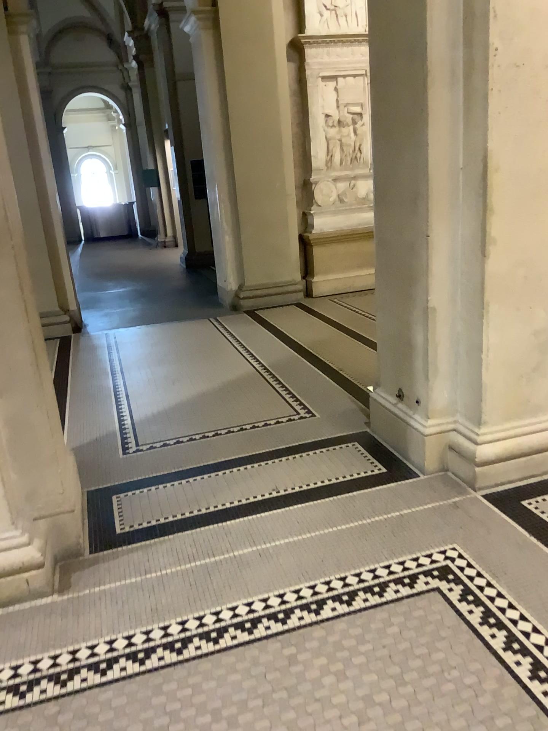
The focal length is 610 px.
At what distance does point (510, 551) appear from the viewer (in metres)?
2.39

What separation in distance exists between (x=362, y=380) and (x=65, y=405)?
2.17 metres

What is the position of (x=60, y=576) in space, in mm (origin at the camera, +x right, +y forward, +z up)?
(-870, 2484, -897)

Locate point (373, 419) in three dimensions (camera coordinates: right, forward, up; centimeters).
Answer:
(58, 351, -36)

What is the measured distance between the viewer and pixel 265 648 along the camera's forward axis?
79.2 inches

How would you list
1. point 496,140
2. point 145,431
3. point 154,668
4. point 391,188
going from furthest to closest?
point 145,431, point 391,188, point 496,140, point 154,668

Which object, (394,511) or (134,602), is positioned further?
(394,511)

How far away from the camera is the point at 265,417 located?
3934 millimetres

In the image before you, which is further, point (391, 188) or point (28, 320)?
point (391, 188)

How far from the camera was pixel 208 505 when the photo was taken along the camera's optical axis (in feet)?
9.61

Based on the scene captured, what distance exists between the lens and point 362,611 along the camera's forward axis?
7.02ft

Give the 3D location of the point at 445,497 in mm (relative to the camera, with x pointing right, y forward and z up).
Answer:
(797, 2805, -643)

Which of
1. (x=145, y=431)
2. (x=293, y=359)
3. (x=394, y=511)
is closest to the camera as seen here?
(x=394, y=511)

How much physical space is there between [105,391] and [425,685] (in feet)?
11.0

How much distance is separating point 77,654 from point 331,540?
3.51 ft

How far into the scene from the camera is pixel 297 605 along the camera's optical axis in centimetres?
219

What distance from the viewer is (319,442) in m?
3.51

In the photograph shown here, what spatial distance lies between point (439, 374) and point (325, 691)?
1606 mm

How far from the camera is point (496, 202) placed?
2.61m

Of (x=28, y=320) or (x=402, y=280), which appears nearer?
(x=28, y=320)

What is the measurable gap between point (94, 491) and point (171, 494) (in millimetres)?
435

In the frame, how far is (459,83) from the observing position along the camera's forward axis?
8.33ft

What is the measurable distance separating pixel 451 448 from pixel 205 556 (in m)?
1.28
